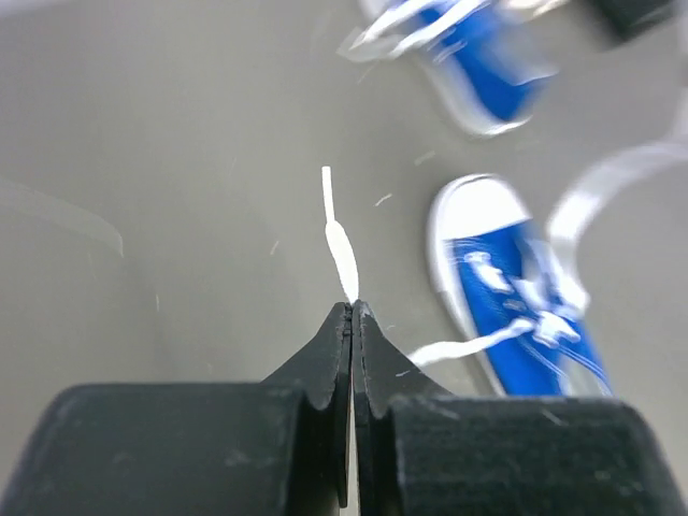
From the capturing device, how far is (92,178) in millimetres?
364

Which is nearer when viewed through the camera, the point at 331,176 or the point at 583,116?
the point at 331,176

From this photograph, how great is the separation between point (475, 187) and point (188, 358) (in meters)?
0.281

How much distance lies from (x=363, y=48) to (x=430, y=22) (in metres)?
0.076

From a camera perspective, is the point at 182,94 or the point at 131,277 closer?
the point at 131,277

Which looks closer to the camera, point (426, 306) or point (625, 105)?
point (426, 306)

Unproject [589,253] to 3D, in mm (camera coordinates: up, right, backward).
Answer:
(6, 237, -412)

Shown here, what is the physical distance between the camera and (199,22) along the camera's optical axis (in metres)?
0.418

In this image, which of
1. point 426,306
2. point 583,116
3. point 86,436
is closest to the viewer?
point 86,436

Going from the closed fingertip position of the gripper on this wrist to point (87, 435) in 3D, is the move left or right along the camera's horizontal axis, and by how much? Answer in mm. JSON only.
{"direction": "left", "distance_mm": 21}

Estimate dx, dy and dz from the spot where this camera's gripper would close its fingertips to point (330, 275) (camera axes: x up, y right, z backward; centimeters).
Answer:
(0.4, -1.8, -22.2)

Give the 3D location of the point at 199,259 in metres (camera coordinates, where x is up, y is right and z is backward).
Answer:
(-0.001, -0.128, -0.359)

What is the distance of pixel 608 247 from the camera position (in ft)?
1.365

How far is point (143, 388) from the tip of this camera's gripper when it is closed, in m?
0.116

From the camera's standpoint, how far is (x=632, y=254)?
1.371ft

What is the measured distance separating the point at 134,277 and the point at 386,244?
8.57 inches

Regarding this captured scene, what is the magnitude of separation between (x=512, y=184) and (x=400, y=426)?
1.398 feet

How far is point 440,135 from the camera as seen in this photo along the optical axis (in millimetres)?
422

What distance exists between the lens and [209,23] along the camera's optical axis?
1.376ft

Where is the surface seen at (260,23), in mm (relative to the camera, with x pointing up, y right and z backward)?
(242, -91, -427)

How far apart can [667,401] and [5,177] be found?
0.621m

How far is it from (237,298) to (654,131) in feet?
1.568

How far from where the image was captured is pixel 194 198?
0.372 meters

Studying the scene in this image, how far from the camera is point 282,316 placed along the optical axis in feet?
1.169

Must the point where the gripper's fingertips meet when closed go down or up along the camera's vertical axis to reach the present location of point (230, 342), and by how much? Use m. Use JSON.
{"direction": "down", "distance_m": 0.050}

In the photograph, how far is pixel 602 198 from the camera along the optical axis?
16.92 inches

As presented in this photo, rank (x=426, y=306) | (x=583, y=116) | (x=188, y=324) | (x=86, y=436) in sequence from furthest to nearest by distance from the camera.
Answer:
(x=583, y=116), (x=426, y=306), (x=188, y=324), (x=86, y=436)
